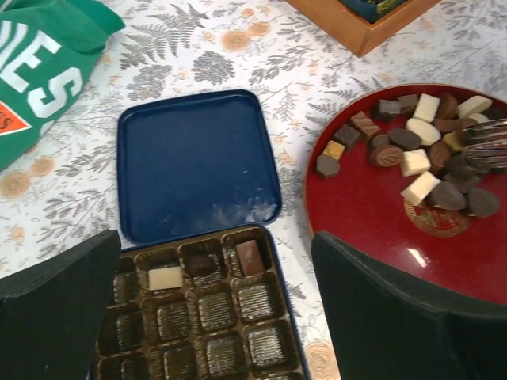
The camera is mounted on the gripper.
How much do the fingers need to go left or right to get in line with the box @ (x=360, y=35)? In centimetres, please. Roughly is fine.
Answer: 18 to the right
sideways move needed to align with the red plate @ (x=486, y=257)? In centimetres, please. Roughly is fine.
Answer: 28 to the right
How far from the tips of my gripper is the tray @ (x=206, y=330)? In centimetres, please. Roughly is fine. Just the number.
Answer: 22
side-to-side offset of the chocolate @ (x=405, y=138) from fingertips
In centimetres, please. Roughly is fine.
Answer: 21 to the right
